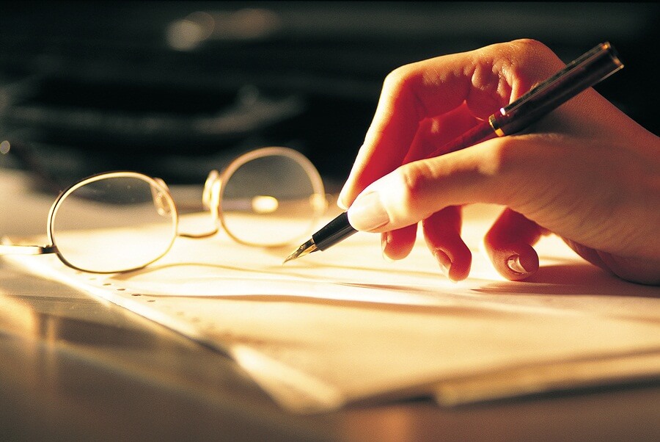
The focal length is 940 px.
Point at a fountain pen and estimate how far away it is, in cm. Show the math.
Pixel: (501, 124)
Opposite edges: (287, 259), (615, 51)
Span in the image = sqrt((615 - 287)^2 + (259 - 51)^2) = 388 px
Actual span ≈ 11.8 cm
Distance = focal length * actual span / span in the image = 940 * 11.8 / 388 = 28.6 cm
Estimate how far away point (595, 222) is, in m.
0.300
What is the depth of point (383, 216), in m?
0.295
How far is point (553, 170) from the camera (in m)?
0.288
